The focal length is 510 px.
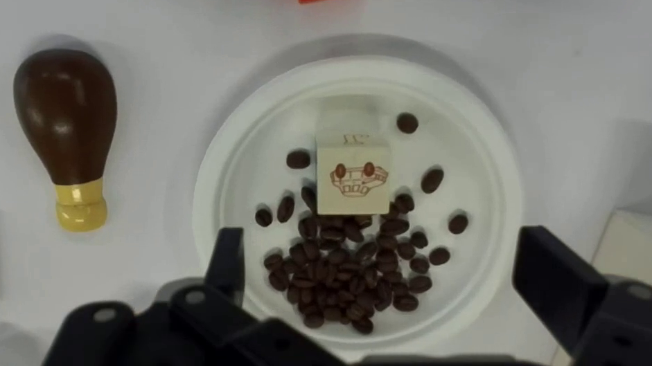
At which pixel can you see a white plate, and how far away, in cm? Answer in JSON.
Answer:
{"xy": [218, 187], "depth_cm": 23.2}

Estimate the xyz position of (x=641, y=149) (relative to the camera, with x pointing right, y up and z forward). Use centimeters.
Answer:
(14.2, 1.5, 24.2)

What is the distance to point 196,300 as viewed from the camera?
0.112 meters

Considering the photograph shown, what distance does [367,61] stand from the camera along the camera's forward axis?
8.54 inches

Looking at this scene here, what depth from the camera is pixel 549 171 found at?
243 mm

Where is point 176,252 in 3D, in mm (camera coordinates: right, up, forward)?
(-75, -35, 249)

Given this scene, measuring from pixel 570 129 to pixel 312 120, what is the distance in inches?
4.57

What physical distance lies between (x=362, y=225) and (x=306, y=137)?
0.049 metres

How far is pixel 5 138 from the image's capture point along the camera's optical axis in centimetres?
23.0

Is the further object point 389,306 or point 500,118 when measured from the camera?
point 389,306

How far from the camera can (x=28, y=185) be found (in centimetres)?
23.7

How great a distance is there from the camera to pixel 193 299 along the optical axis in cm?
11.2

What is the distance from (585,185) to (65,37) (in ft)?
0.806

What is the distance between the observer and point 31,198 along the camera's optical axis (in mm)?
239

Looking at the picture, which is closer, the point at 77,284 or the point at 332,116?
the point at 332,116

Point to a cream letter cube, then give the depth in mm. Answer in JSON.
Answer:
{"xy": [354, 179], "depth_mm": 208}

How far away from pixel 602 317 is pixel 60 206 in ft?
0.716

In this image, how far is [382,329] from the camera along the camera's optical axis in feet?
0.834
